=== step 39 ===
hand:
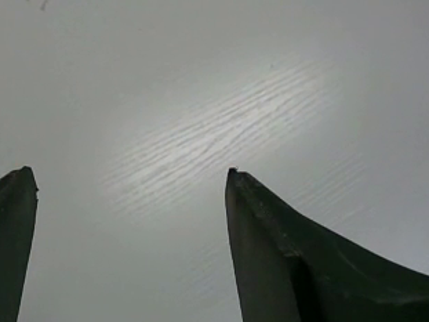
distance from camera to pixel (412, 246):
0.473 m
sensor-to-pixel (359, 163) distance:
0.472 m
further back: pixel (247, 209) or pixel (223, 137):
pixel (223, 137)
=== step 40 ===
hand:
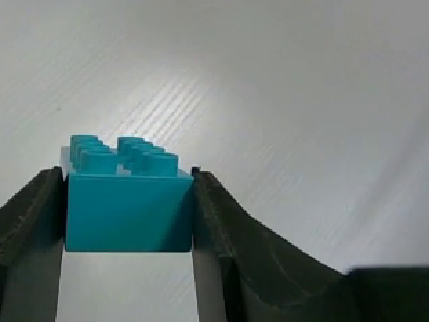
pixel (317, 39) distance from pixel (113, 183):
0.340 m
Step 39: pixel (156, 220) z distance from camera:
0.417 m
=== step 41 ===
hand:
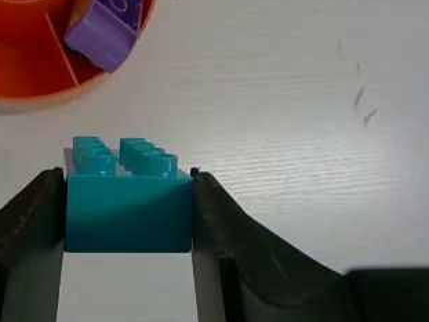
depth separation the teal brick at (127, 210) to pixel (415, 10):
0.306 m
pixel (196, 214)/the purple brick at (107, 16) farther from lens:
the purple brick at (107, 16)
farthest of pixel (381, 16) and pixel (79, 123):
pixel (381, 16)
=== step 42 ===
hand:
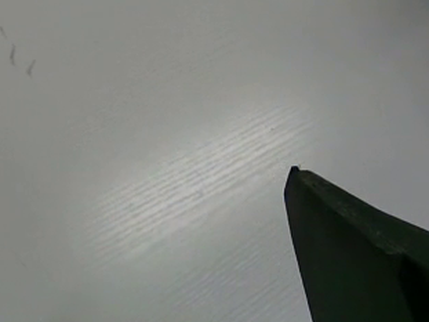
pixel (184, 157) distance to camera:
0.416 m
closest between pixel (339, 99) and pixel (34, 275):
pixel (34, 275)
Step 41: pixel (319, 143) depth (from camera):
0.415 m
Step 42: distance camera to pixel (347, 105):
0.471 m
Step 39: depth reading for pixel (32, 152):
0.399 m
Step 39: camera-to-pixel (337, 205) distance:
0.460 m
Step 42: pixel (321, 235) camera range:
0.124 m
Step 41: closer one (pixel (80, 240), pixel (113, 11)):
pixel (80, 240)
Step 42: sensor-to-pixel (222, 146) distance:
0.428 m
